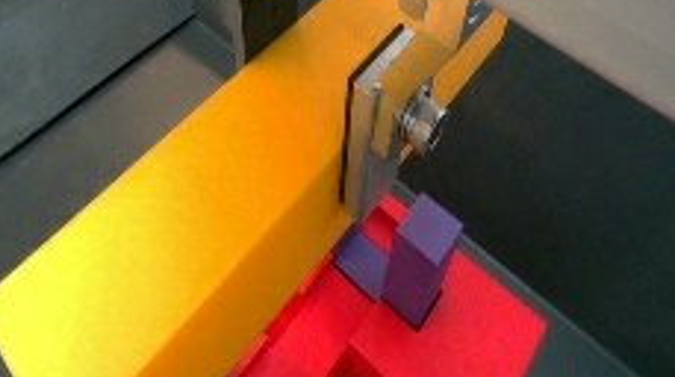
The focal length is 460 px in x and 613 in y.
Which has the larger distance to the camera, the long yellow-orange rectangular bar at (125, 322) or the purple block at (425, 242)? It's the purple block.
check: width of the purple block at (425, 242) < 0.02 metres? Nope.
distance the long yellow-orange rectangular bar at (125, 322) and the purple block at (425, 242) Close to 0.209 metres.
